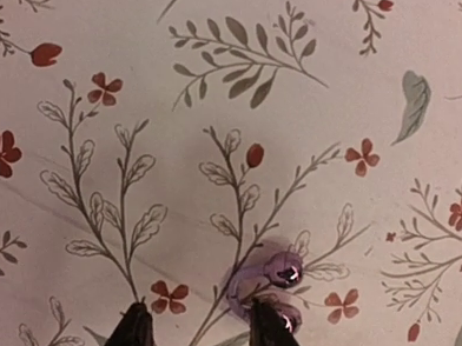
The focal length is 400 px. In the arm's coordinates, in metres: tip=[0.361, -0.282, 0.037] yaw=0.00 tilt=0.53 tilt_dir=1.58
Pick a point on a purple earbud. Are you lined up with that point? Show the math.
Purple earbud: pixel (283, 268)
Going straight down, the gripper lands at: (202, 275)
Offset right in the image ≈ 0.028 m
Offset up in the image ≈ 0.002 m
Image right, in the arm's axes = (cos(yaw), sin(yaw)) = (cos(0.00), sin(0.00)) = (1.000, 0.000)
Image up, in the arm's axes = (-sin(yaw), cos(yaw)) = (0.000, 1.000)
Move = offset right * image right + offset up * image up = 0.028 * (1.000, 0.000) + 0.002 * (0.000, 1.000) = (0.028, 0.002) m
New position = tip + move = (0.361, -0.282) + (0.028, 0.002) = (0.389, -0.280) m
Length of the move = sqrt(0.028^2 + 0.002^2) = 0.028 m
Lined up (within 0.02 m)? 0.028 >= 0.02, so no
